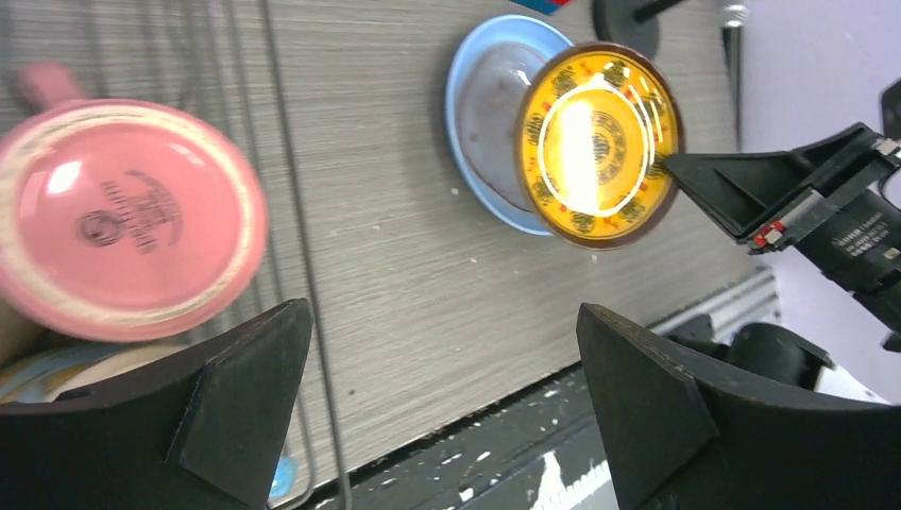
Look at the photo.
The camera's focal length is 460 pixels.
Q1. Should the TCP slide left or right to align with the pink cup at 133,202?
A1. left

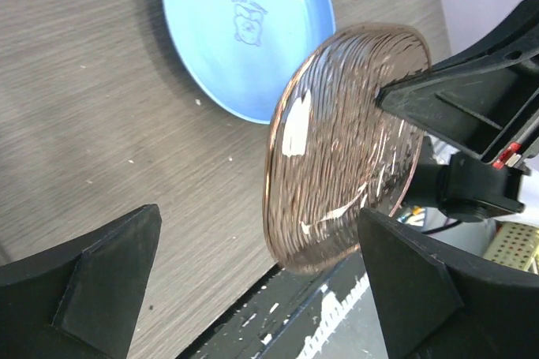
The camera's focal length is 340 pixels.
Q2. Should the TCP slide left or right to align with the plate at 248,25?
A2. left

